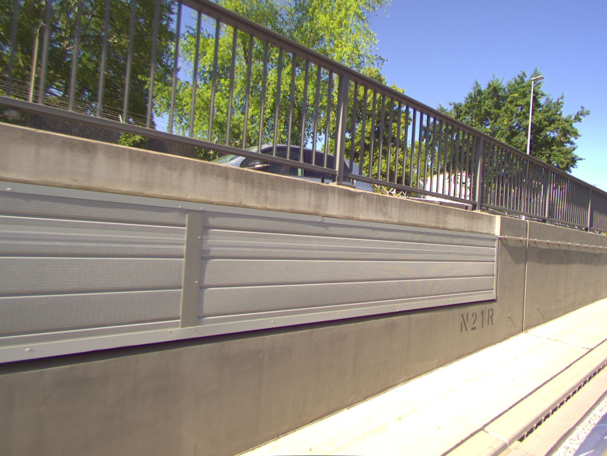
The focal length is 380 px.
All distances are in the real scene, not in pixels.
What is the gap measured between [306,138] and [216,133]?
30.5 inches

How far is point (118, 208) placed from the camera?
1.96 meters

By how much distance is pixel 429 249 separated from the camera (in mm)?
3727

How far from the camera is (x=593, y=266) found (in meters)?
7.11

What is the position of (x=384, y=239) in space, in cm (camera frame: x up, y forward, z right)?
(-9, 326, 71)

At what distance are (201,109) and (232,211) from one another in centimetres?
65

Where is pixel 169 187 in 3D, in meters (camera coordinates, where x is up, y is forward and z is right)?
(0.22, 2.18, -0.76)

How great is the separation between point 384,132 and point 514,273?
2855 mm

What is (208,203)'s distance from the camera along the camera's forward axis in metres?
2.29

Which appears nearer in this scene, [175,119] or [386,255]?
[175,119]

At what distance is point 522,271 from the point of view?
16.6ft

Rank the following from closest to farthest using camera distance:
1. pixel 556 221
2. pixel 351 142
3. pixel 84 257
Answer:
pixel 84 257 < pixel 351 142 < pixel 556 221

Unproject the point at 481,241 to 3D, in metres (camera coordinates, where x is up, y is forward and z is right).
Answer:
(-0.15, 4.34, 2.09)

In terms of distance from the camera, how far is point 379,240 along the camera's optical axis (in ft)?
10.5

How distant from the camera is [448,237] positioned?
388 cm

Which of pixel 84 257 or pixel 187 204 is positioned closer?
pixel 84 257

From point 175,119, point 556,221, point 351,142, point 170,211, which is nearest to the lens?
point 170,211

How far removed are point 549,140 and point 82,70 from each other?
40160 millimetres

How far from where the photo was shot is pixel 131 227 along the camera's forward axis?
1.99 meters

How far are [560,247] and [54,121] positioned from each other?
10895 mm

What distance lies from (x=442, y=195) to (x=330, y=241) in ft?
6.36

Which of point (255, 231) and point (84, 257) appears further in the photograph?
point (255, 231)

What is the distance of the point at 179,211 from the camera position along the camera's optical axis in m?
2.16
